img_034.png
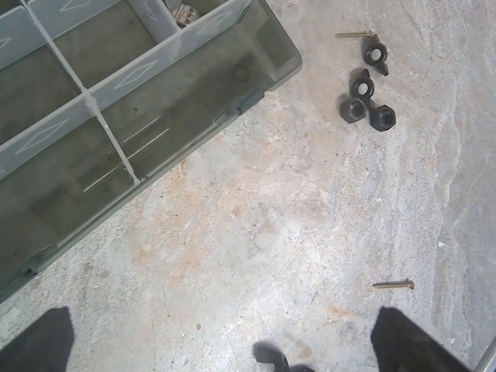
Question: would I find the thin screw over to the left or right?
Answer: right

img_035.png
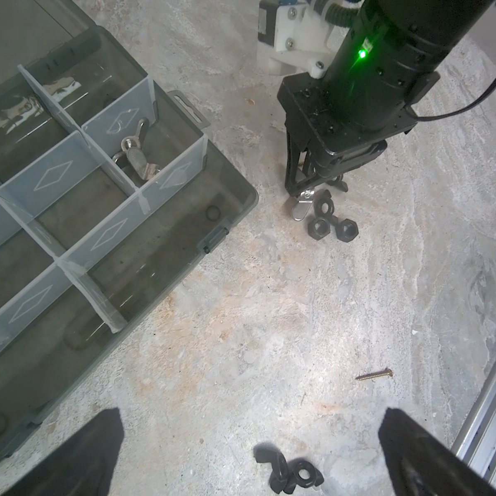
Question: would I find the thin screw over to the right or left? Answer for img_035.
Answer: right

